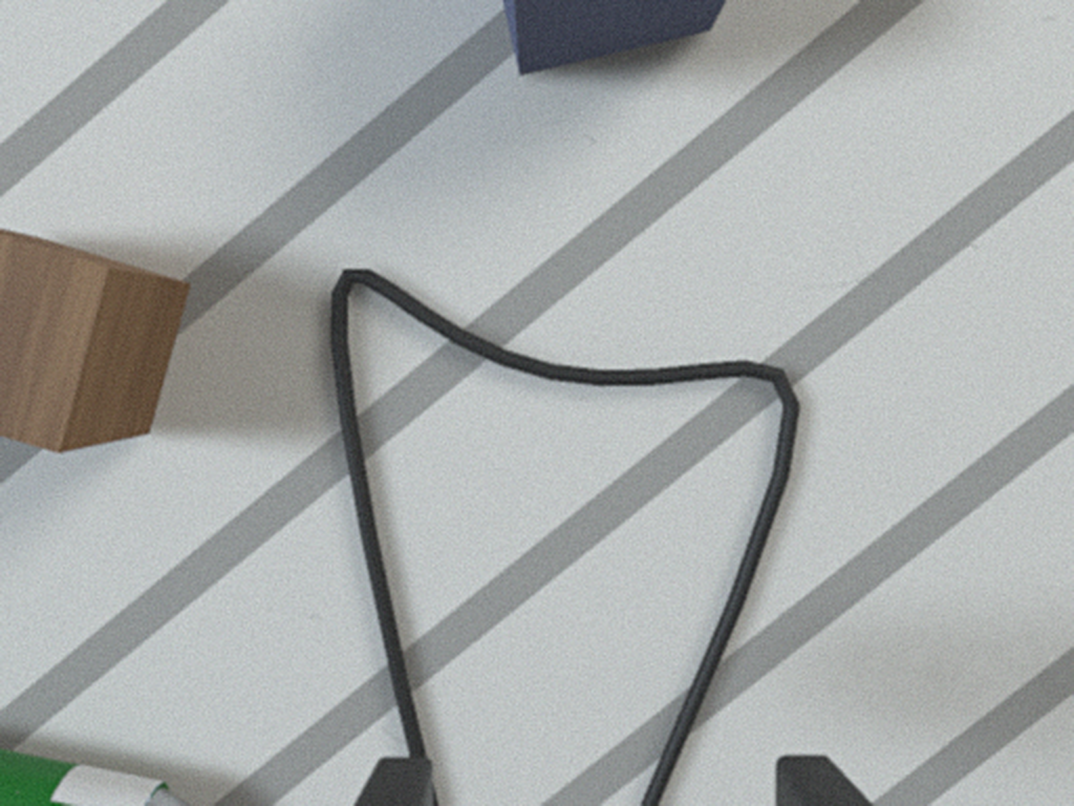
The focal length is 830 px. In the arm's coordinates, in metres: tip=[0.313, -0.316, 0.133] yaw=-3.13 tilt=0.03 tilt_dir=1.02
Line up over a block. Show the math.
Block: pixel (80, 345)
Spot straight below the gripper: (581, 639)
Offset right in the picture ≈ -0.080 m
Offset up in the picture ≈ 0.058 m
Picture right, in the arm's axes = (cos(yaw), sin(yaw)) = (cos(-3.13), sin(-3.13)) = (-1.000, -0.012)
Picture up, in the arm's axes = (-sin(yaw), cos(yaw)) = (0.012, -1.000)
Move = offset right · picture right + offset up · picture up = -0.080 · (-1.000, -0.012) + 0.058 · (0.012, -1.000) = (0.081, -0.057) m
New position = tip + move = (0.313, -0.316) + (0.081, -0.057) = (0.394, -0.373) m
Distance to move = √(0.081² + (-0.057)²) = 0.099 m
Lined up to begin with (within 0.02 m)? 0.099 ≥ 0.02, so no
